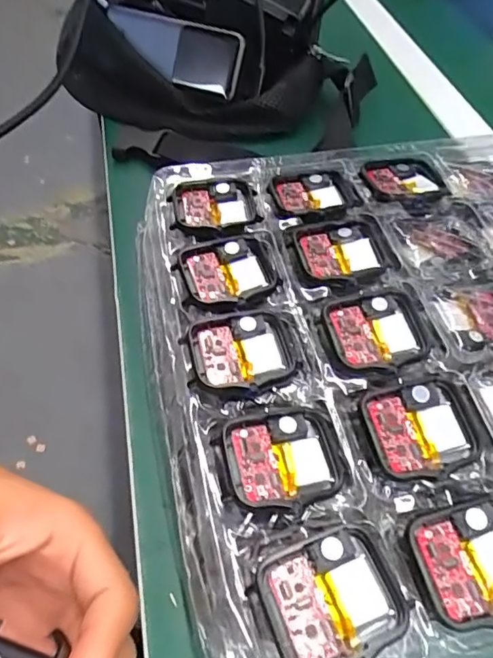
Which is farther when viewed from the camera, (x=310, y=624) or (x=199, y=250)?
(x=199, y=250)

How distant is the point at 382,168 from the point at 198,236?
0.396 ft

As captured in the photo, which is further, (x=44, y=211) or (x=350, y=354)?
(x=44, y=211)

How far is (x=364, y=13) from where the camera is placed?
655 millimetres

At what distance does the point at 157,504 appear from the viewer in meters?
0.254

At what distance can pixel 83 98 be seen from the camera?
0.474 m

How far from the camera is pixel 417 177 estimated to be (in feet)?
0.990

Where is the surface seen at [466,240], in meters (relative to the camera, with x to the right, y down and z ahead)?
(0.118, -0.048, 0.278)

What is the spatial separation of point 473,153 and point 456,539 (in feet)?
0.817

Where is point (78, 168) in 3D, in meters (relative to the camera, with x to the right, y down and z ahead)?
(-0.511, -0.488, 1.571)

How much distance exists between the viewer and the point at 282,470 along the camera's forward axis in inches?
7.74

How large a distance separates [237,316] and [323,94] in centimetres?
32.2

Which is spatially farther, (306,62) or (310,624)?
(306,62)

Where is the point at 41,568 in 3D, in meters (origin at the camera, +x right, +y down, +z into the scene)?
(-0.082, 0.096, 0.207)

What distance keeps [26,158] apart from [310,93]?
50.04 inches

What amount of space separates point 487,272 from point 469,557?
140 mm

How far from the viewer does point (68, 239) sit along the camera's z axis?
1373 mm

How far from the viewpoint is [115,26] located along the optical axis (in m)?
0.436

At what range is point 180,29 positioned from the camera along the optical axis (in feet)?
1.429

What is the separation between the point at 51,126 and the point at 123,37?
125.8 cm

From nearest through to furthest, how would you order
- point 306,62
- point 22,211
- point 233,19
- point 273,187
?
point 273,187
point 233,19
point 306,62
point 22,211

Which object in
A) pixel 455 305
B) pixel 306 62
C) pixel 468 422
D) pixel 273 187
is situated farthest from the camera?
pixel 306 62

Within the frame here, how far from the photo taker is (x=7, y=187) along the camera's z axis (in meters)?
1.451
